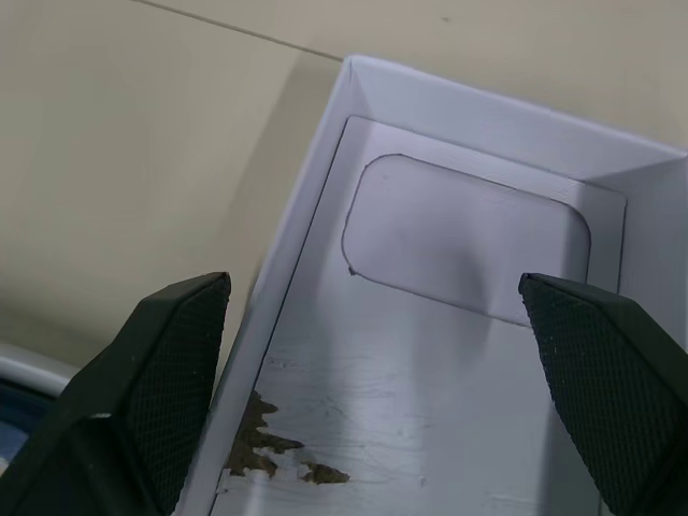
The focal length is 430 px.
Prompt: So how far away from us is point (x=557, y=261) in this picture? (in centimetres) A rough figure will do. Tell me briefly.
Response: Maybe 13 centimeters.

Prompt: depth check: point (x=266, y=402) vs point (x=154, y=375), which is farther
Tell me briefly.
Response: That's point (x=266, y=402).

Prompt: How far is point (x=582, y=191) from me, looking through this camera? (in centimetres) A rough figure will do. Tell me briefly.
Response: Approximately 14 centimeters.

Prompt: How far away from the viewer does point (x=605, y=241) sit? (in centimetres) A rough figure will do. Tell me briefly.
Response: That's 14 centimeters.

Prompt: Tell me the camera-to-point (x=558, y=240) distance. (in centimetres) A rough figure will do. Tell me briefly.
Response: About 13 centimeters.

